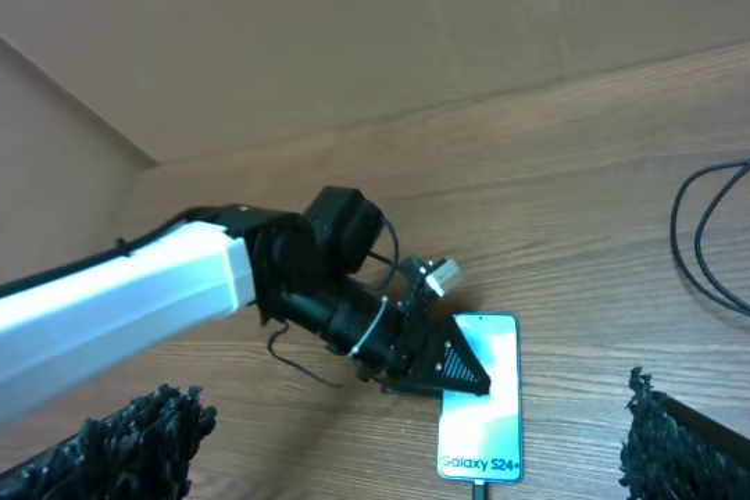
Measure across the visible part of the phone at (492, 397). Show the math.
Physical size ≈ 7.6 cm
Opposite edges: (442, 397), (520, 397)
Size in the image = 520 − 442 = 78 px
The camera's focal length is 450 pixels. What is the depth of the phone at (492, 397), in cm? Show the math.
Distance from the camera = focal length × physical size / size in the image = 450 × 7.6 / 78 = 43.8 cm
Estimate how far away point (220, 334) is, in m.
0.635
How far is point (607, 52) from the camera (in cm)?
57.4
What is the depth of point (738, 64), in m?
0.523
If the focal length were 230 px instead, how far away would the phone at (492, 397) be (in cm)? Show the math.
Distance from the camera = focal length × physical size / size in the image = 230 × 7.6 / 78 = 22.4 cm
